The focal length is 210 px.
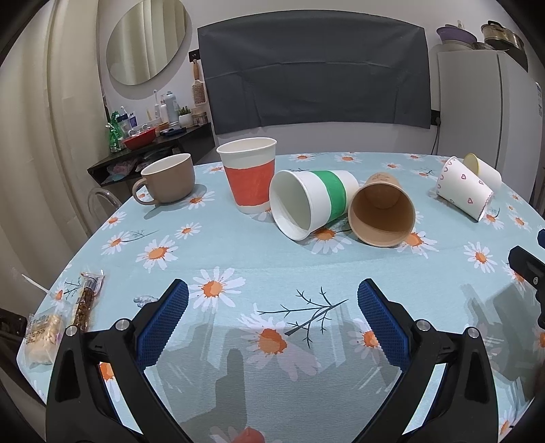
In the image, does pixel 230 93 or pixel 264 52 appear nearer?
pixel 264 52

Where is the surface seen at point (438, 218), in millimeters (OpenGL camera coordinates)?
(232, 5, -226)

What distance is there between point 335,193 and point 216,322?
6.56 inches

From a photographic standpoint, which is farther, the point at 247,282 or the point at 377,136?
the point at 377,136

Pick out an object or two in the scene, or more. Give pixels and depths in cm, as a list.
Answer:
- red-banded cup (250, 176): 25.0 cm

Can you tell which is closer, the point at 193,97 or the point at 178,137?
the point at 178,137

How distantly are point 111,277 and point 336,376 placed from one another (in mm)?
262

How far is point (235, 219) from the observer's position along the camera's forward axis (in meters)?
0.278

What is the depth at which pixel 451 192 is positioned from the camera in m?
0.229

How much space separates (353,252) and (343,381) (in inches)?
5.08

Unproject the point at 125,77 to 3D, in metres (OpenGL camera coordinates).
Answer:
(-0.848, 0.832, -0.765)

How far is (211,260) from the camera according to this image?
0.709 feet

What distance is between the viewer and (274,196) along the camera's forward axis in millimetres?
248

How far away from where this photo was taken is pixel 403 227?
0.194 meters

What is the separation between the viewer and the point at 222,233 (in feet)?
0.835

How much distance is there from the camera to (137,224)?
302mm

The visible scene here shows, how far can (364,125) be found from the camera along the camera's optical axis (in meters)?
0.883

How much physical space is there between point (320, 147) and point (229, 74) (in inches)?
22.83
